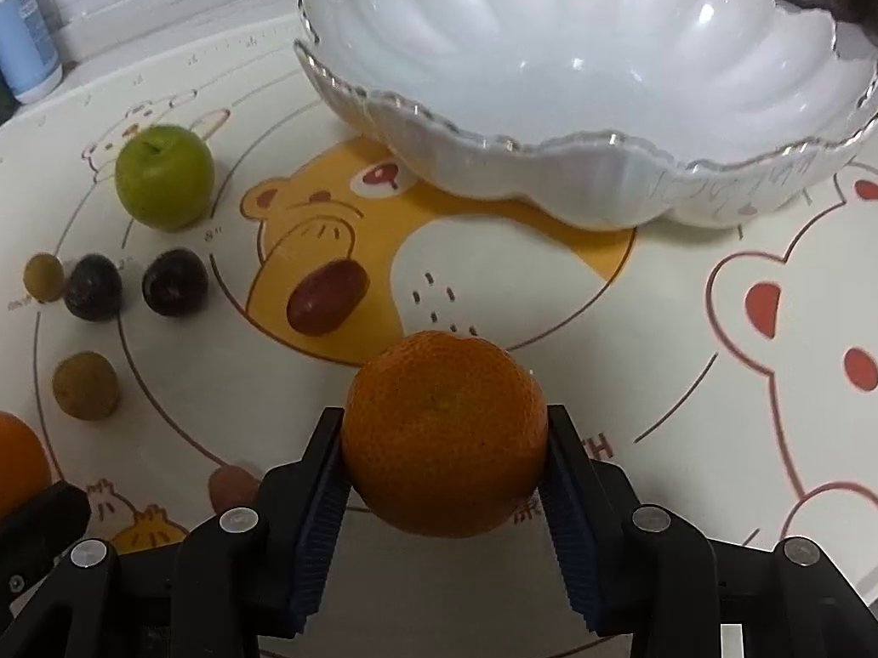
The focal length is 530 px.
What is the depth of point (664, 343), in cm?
17.3
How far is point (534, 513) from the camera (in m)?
0.14
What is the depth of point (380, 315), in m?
0.19
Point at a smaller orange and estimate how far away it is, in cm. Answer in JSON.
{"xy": [446, 424], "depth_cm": 9.7}
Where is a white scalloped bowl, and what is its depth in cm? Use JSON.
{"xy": [612, 87], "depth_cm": 27.4}
